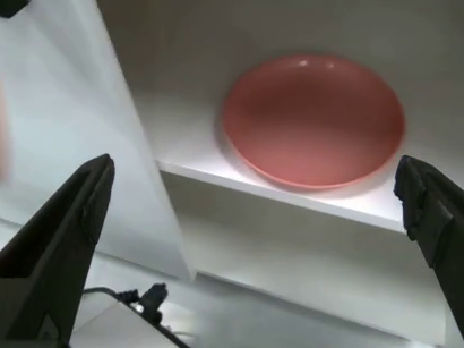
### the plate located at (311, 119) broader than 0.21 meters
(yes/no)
no

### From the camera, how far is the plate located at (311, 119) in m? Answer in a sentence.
The plate located at (311, 119) sits about 0.338 meters away.

